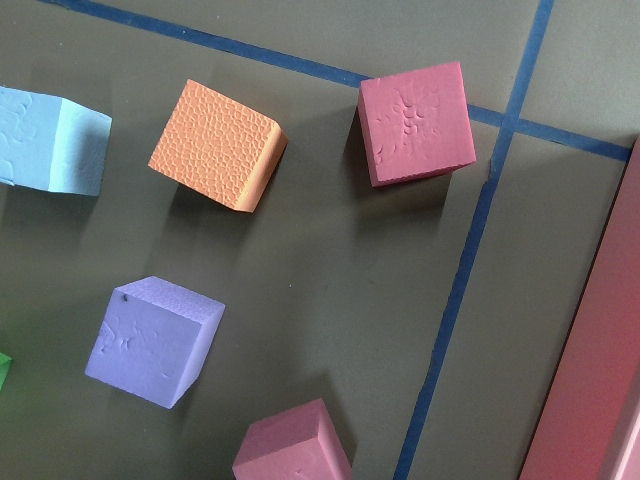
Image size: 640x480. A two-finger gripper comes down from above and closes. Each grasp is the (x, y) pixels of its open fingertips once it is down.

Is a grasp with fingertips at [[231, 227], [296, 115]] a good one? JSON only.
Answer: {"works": true}

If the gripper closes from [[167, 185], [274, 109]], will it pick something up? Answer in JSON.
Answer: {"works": true}

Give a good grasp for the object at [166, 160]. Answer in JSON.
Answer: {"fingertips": [[183, 201], [268, 101]]}

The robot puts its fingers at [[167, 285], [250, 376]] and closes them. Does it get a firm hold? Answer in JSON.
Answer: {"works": false, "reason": "finger_hits_object"}

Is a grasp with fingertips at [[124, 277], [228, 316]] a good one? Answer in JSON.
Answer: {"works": true}

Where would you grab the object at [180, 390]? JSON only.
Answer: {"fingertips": [[119, 285], [213, 366]]}

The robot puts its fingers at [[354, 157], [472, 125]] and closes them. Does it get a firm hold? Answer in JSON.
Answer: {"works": true}

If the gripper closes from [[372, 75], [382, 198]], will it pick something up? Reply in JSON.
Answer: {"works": true}

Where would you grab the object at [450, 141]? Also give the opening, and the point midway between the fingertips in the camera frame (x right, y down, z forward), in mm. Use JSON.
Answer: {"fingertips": [[350, 143], [472, 119]], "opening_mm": 82, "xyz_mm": [60, -71, 308]}

